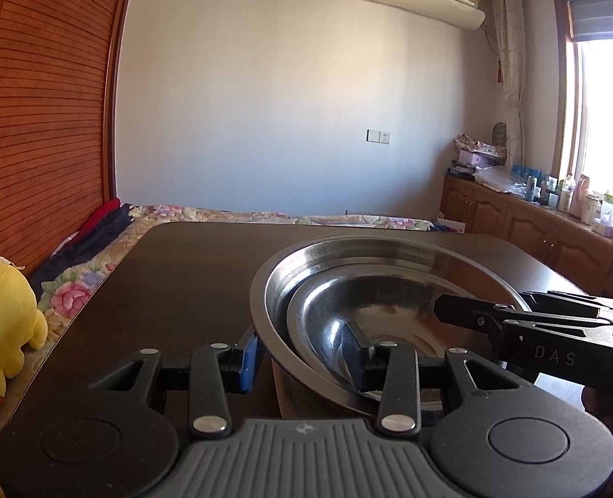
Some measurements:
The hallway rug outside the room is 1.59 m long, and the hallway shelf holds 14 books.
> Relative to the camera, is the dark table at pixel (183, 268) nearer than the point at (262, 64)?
yes
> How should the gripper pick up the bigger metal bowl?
Pinch its rim gently and keep it level.
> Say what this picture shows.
A black gripper is at nested metal bowls on a dark table in a room with a pale wall and a cluttered cabinet.
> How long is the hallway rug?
1.59 m
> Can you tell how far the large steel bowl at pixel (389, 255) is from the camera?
0.233 meters
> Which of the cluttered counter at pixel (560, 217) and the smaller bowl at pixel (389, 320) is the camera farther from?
the cluttered counter
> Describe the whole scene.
Shiny metal bowls sit one inside another on a dark table, with a black gripper in the foreground. Behind the table are floral fabric, a plain pale wall and a wooden cabinet with bottles and other items on top. Part of something yellow shows at the left edge, and daylight comes through a window on the right.
